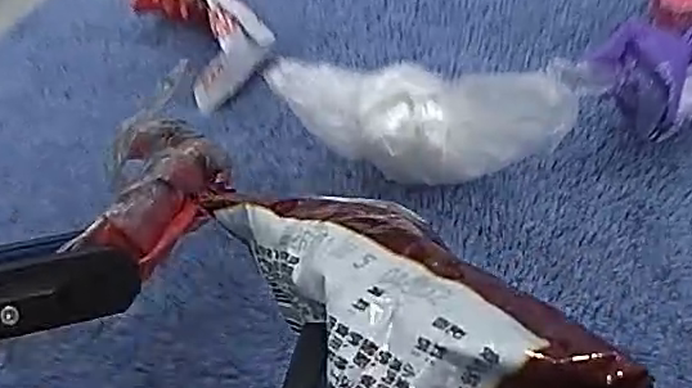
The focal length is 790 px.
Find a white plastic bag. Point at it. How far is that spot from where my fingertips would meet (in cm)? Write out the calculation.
Where the fingertips would meet: at (435, 368), depth ~ 12.9 cm
White plastic bag: at (425, 126), depth ~ 23.7 cm
Forward = object depth - fingertip depth = 23.7 - 12.9 = 10.8 cm
Right of the fingertips ~ -0.2 cm
Down from the fingertips ~ -4.4 cm
Total distance = sqrt(forward**2 + right**2 + down**2) = sqrt(10.8**2 + (-0.2)**2 + (-4.4)**2) = 11.7 cm
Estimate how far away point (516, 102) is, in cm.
21.5
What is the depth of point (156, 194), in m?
0.193
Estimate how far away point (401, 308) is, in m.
0.095
